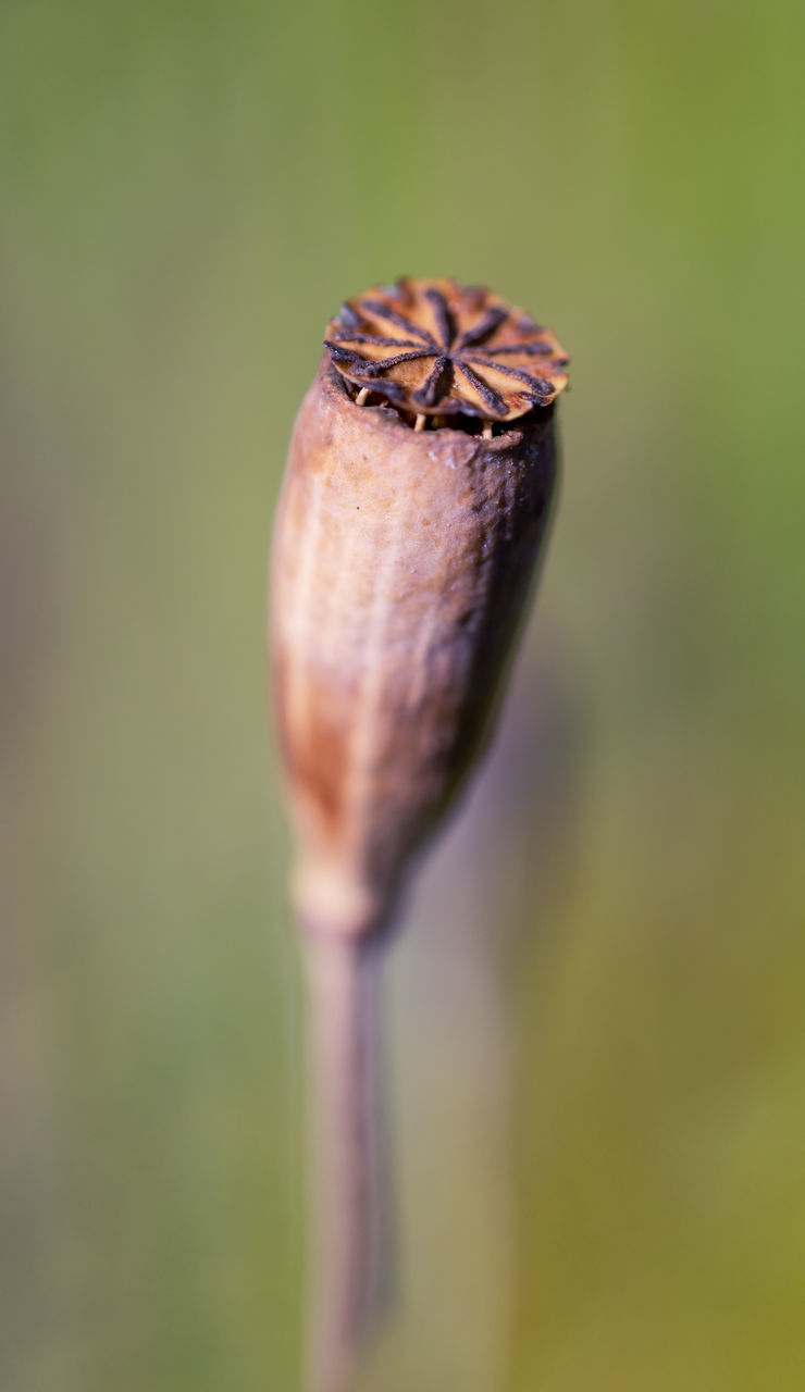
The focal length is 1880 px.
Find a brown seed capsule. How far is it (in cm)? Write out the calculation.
Pixel: (404, 576)
Opposite edges: (337, 933), (455, 287)
Span in pixels = sqrt((455 - 337)^2 + (933 - 287)^2) = 657 px
Actual span ≈ 1.8 cm
Distance = focal length * actual span / span in pixels = 1880 * 1.8 / 657 = 5.2 cm
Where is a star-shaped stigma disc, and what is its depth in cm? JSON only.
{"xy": [447, 351], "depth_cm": 5.2}
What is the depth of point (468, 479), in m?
0.05
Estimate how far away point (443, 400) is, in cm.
4.9
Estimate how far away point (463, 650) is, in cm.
5.4
